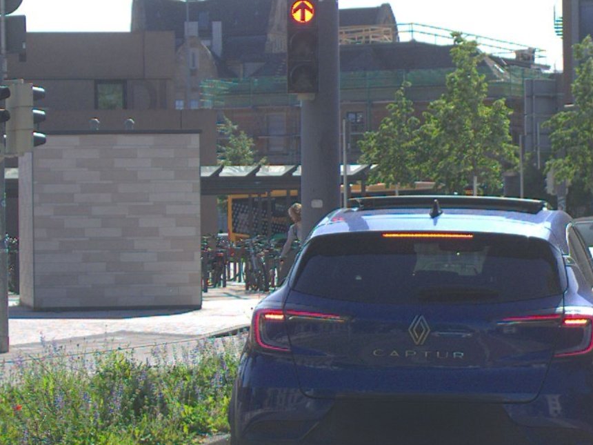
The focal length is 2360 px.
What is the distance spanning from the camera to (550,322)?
10290 millimetres

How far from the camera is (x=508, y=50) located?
5724cm

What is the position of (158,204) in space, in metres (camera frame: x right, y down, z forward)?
(-2.22, -0.29, 37.92)

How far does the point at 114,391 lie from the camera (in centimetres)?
1436

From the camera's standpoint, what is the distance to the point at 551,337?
10127 mm

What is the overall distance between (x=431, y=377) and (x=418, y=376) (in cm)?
7

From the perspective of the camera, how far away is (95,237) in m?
37.8

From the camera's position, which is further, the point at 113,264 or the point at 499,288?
the point at 113,264

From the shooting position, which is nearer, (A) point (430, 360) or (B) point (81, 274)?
(A) point (430, 360)

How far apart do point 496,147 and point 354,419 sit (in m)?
47.4

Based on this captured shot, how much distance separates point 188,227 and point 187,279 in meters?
0.83

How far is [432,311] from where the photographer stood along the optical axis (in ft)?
33.2

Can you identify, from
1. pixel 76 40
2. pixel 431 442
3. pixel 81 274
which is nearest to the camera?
pixel 431 442

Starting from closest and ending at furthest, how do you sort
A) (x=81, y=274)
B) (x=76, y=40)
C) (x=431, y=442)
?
1. (x=431, y=442)
2. (x=81, y=274)
3. (x=76, y=40)

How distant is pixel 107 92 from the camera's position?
75.7 m

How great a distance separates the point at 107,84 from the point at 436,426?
217ft

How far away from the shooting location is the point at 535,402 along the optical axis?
396 inches

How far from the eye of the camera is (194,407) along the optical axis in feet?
47.7

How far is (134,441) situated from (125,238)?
24828 mm

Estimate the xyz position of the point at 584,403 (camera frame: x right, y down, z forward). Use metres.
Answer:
(1.23, 0.77, 10.10)

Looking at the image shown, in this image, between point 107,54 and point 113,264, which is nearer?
point 113,264

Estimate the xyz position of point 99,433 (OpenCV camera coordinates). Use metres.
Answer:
(-1.08, 1.15, 12.90)

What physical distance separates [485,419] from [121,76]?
6641cm
